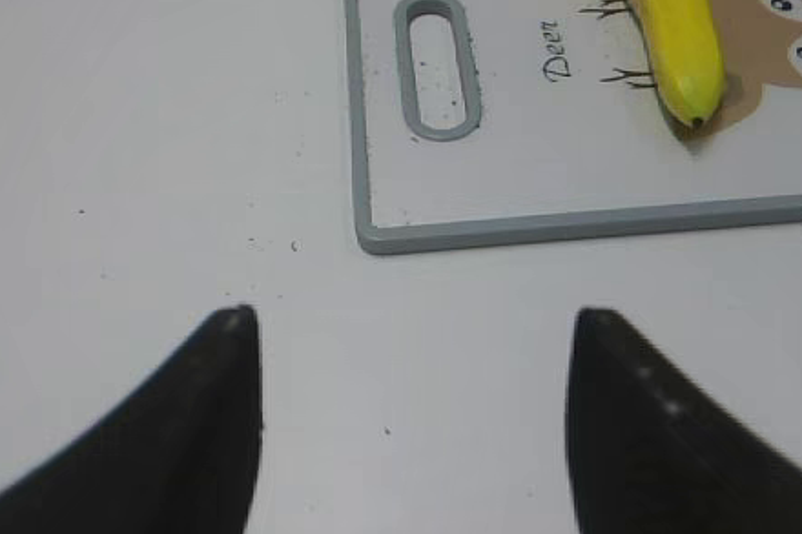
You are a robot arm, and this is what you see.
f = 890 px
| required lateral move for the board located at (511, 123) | right |
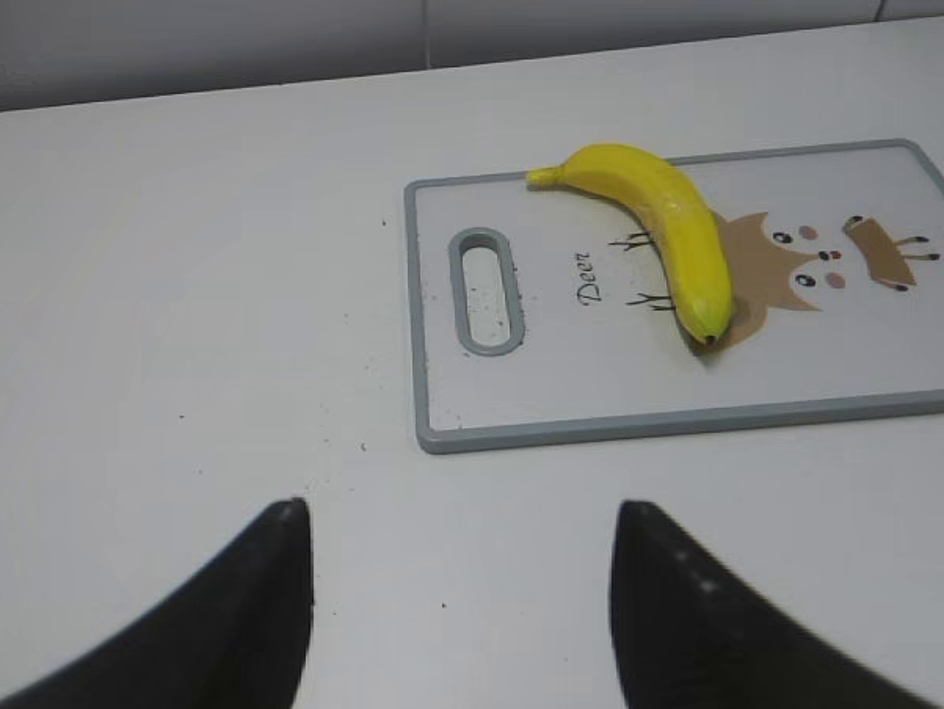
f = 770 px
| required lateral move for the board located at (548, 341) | right |
